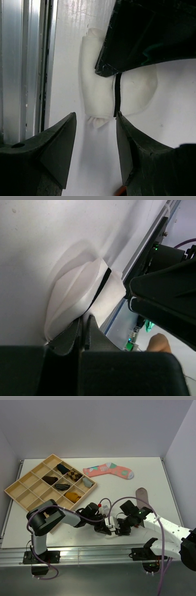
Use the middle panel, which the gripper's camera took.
(1) please estimate depth for point (108, 275)
Solution: about 15.1 cm
(2) Tell me the distance from the camera to the white sock at (79, 291).
Solution: about 11.3 cm
(3) What is the direct line distance between point (160, 265) and the white sock at (79, 291)?
Solution: about 24.2 cm
(4) Between point (108, 275) and point (53, 212), how far is it?
Solution: about 7.6 cm
(5) What distance is there between point (68, 206) and point (33, 279)?
Solution: about 4.9 cm
